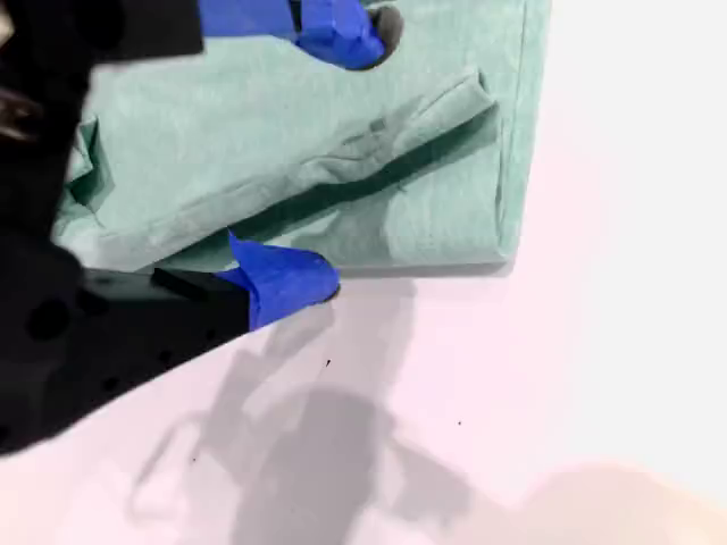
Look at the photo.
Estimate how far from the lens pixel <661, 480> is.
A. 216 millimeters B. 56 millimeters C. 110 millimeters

C.

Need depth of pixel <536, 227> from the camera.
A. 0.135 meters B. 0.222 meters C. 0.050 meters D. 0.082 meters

A.

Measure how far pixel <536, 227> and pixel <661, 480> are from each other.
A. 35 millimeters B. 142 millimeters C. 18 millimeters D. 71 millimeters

D.

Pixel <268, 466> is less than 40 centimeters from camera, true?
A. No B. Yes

B.

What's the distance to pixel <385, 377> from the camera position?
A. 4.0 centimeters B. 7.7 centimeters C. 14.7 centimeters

C.

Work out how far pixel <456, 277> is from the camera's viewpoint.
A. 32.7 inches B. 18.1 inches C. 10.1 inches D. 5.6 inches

D.

